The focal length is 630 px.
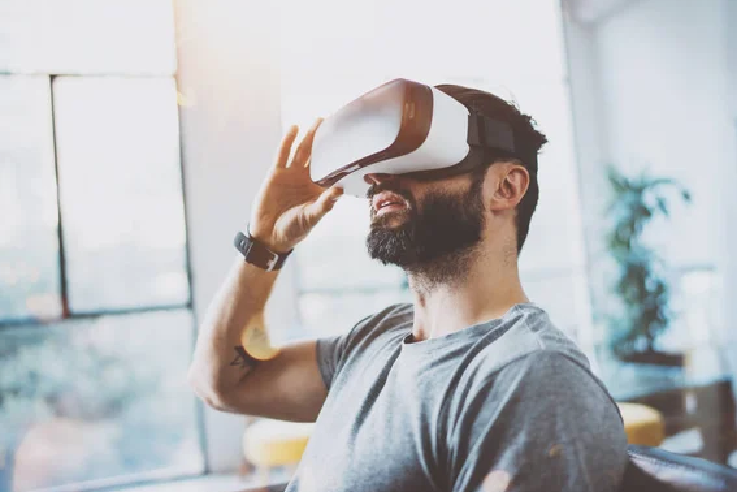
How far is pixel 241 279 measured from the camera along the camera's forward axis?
113 centimetres

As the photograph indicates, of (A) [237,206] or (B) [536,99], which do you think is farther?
(B) [536,99]

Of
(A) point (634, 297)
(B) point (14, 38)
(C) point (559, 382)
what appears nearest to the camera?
(C) point (559, 382)

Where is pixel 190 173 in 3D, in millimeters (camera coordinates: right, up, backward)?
(-860, 348, -3034)

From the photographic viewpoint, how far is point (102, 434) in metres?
3.00

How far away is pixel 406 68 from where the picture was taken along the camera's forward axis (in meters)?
3.66

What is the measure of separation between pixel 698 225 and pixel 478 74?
159cm

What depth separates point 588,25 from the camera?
4256 millimetres

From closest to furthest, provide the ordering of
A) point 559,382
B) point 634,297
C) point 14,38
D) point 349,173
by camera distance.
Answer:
1. point 559,382
2. point 349,173
3. point 14,38
4. point 634,297

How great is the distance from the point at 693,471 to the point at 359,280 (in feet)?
9.90

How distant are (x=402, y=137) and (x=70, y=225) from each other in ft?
8.27

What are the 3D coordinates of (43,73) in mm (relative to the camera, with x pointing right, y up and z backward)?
(-1460, 774, -2826)

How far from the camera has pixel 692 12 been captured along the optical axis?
3635 millimetres

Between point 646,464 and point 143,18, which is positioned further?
point 143,18

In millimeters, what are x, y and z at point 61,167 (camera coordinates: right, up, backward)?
(-1403, 360, -2875)

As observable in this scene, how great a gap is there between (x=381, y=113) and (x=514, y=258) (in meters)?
0.32

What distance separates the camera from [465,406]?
72 centimetres

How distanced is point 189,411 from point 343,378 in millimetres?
2370

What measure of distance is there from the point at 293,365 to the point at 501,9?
11.2 ft

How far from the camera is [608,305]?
429 centimetres

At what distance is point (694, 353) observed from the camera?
3732mm

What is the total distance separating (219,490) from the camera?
9.49 feet

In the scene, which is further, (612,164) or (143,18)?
(612,164)
